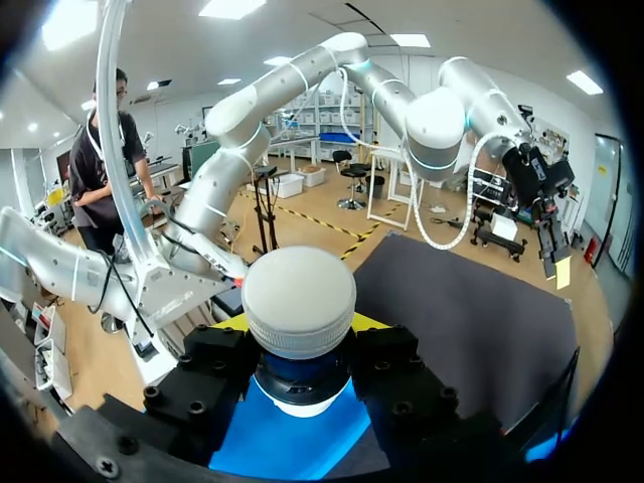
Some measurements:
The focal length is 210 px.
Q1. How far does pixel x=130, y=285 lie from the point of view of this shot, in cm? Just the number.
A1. 31.5

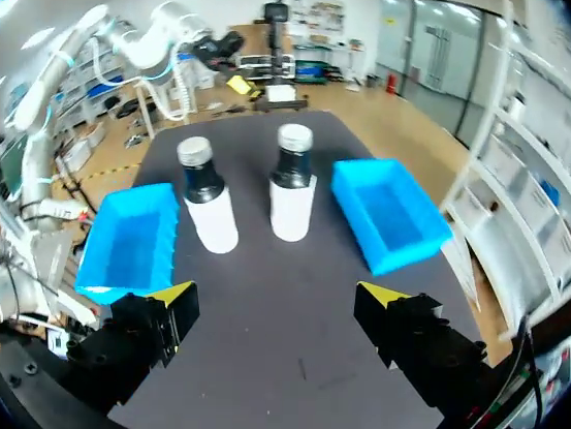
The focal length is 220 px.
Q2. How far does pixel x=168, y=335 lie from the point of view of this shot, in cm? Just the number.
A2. 6.9

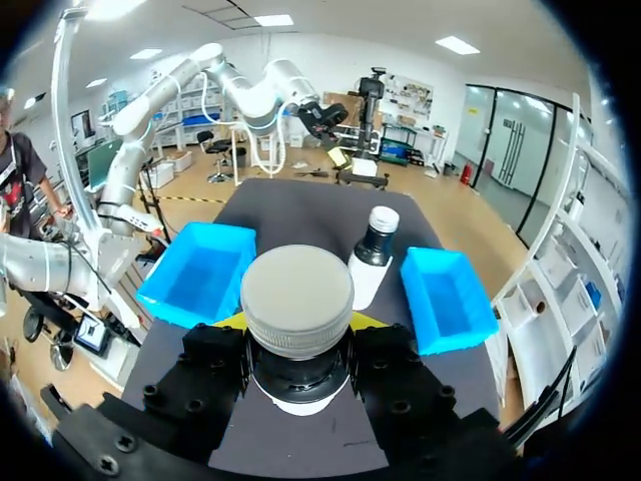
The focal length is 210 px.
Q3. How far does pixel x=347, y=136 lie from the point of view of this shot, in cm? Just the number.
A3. 345.2

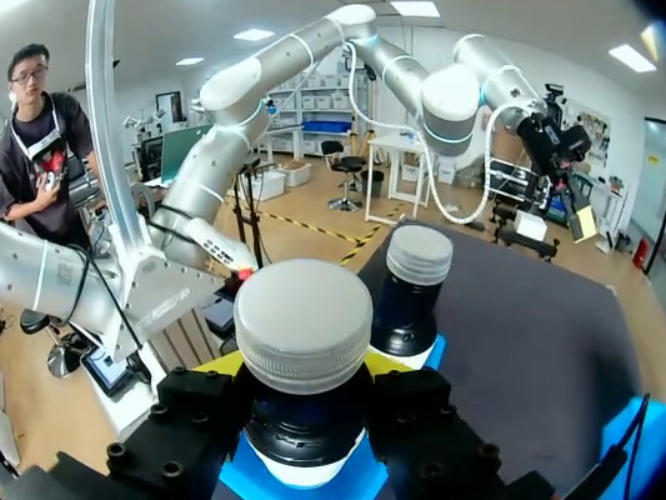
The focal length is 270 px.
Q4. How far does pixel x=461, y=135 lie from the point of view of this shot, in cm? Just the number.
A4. 39.4

